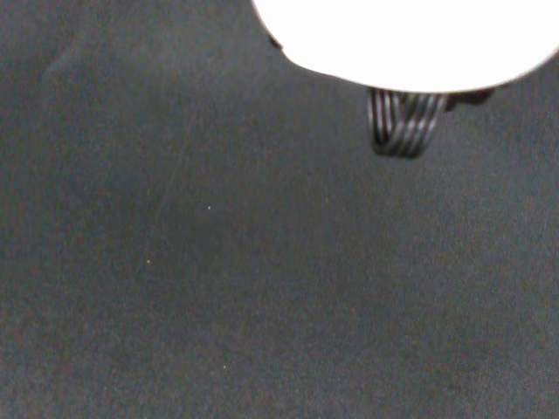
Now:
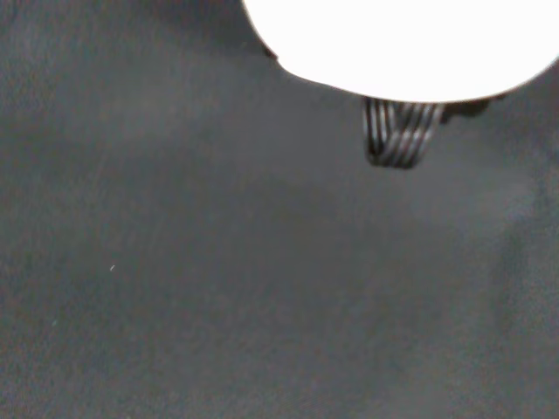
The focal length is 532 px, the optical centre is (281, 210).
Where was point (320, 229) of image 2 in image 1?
[435, 176]
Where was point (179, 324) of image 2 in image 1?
[278, 269]
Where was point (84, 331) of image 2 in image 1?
[178, 270]
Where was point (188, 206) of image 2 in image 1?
[290, 144]
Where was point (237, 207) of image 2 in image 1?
[343, 147]
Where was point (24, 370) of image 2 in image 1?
[113, 308]
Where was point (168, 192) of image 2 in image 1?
[269, 128]
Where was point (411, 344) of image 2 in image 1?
[535, 308]
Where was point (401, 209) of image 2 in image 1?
[526, 159]
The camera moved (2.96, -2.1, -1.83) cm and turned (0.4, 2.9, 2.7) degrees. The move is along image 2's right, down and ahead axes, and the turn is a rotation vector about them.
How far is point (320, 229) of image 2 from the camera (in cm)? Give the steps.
Same point in image 1: (435, 176)
Lens distortion: small
Without the rotation = (435, 176) rotated by (-0.4, -2.9, -2.7) degrees = (405, 174)
Parallax in x = 405 - 320 = 85 px
Pixels from centre = 405 - 281 = 124 px
Depth = (focal length * move right - pixels from centre * move ahead) / parallax = (532 * 2.96 - 124 * (-1.83)) / 85 = (1574.72 - (-226.92)) / 85 = 1801.64 / 85 = 21.2 cm
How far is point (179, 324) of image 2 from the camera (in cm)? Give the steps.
Same point in image 1: (278, 269)
Lens distortion: small
Without the rotation = (278, 269) rotated by (-0.4, -2.9, -2.7) degrees = (254, 274)
Parallax in x = 254 - 179 = 75 px
Pixels from centre = 254 - 281 = -27 px
Depth = (focal length * move right - pixels from centre * move ahead) / parallax = (532 * 2.96 - (-27) * (-1.83)) / 75 = (1574.72 - 49.41) / 75 = 1525.31 / 75 = 20.3 cm
